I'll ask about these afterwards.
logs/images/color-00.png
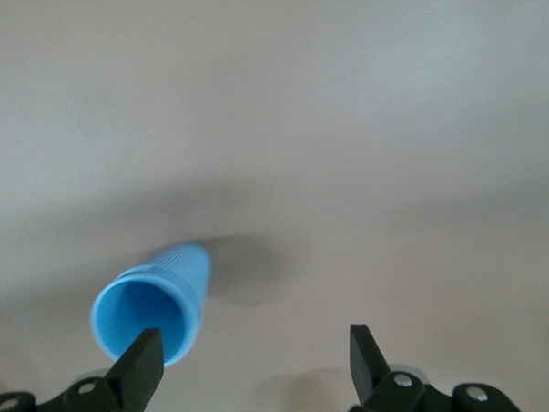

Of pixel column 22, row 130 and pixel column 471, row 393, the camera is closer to pixel column 471, row 393.
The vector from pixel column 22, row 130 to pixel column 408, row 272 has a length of 454 millimeters.
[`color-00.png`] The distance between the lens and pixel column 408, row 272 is 395 millimeters.
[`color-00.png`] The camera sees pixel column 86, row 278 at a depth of 422 millimeters.
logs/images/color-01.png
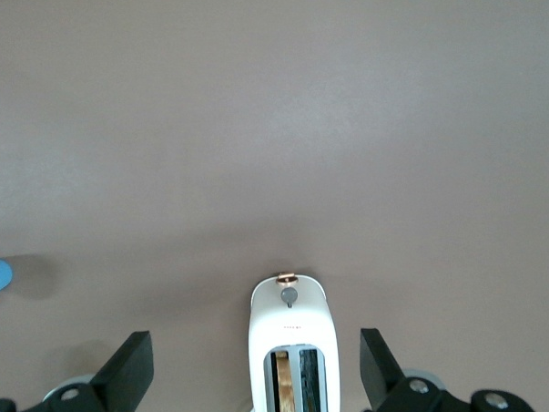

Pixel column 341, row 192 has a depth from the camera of 629 millimeters.
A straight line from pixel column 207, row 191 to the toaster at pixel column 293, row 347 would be 302 millimeters long.
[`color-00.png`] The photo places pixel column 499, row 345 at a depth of 407 millimeters.
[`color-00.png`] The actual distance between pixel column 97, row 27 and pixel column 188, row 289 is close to 278 millimeters.
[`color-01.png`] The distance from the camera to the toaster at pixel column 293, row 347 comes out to 515 millimeters.
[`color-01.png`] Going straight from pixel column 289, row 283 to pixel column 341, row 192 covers 183 millimeters.
